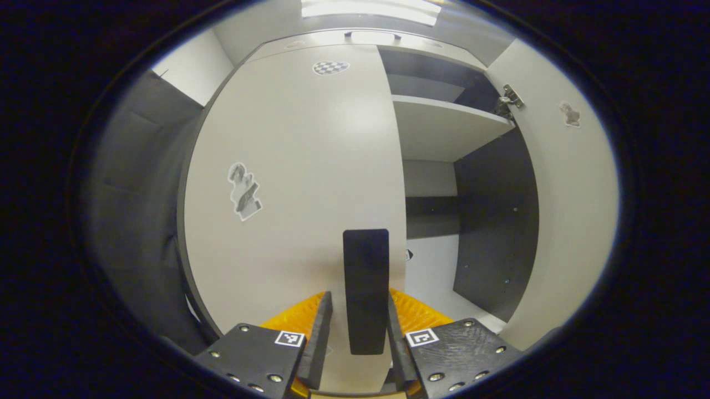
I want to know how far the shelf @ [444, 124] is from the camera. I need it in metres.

Roughly 0.253m

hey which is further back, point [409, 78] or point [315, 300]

Point [409, 78]

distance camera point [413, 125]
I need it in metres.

Roughly 0.269m

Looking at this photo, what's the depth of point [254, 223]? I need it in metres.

Roughly 0.153m

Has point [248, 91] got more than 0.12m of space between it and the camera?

Yes

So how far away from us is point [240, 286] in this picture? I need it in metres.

Roughly 0.146m

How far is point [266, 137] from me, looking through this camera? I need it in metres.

Roughly 0.163m

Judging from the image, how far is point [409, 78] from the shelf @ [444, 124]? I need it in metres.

Roughly 0.178m

